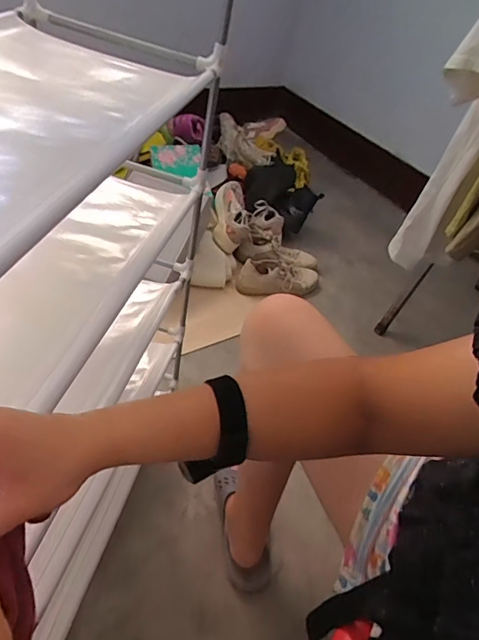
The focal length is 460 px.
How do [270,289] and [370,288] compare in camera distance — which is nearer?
[270,289]

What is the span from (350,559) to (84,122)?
56.2cm

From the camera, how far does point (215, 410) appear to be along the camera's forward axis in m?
0.358

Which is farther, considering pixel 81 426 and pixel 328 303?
pixel 328 303

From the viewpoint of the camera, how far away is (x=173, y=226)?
24.94 inches

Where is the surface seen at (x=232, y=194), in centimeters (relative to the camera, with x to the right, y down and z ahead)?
(-2.2, -41.4, 152.7)

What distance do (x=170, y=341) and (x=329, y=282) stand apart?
77.0 centimetres

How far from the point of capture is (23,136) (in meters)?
0.392

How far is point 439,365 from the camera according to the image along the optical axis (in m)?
0.345

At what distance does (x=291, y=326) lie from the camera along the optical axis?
632 millimetres

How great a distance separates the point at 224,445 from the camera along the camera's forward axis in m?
0.360

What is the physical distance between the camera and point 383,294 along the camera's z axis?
155.0cm

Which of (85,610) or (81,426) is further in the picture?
(85,610)

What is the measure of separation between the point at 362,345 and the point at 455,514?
975mm

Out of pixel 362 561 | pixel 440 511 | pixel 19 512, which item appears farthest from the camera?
pixel 362 561

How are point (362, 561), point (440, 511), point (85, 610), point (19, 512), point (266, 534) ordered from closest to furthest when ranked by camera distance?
point (19, 512), point (440, 511), point (362, 561), point (85, 610), point (266, 534)

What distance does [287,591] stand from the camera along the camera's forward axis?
0.791m

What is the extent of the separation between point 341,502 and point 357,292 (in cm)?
101.9

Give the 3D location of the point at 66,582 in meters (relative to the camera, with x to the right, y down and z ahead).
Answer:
(-0.269, 0.406, 0.715)

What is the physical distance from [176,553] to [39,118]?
744 mm

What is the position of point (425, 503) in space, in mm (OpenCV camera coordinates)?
(199, 196, 494)

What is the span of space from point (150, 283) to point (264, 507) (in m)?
0.455

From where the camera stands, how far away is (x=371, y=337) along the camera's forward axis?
1.420 metres
